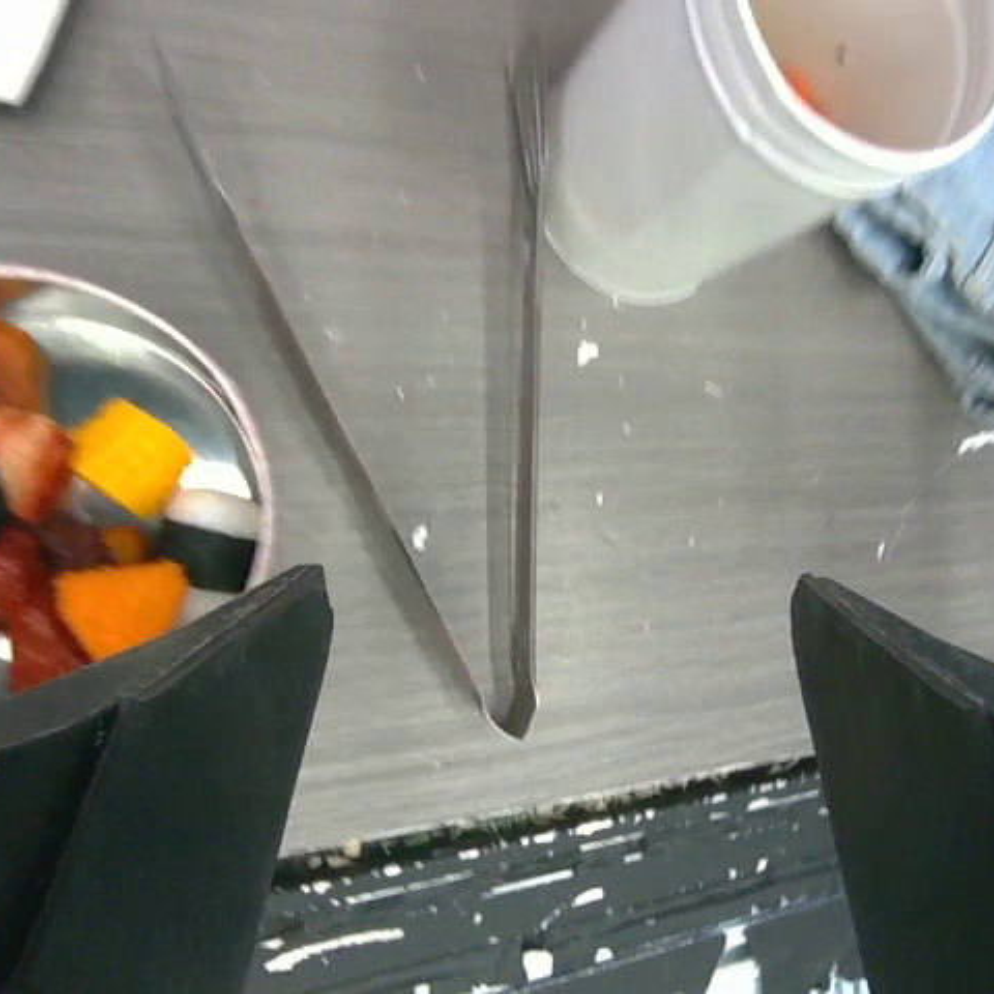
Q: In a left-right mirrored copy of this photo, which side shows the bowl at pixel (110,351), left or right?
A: right
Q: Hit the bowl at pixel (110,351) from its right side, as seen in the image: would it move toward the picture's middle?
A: no
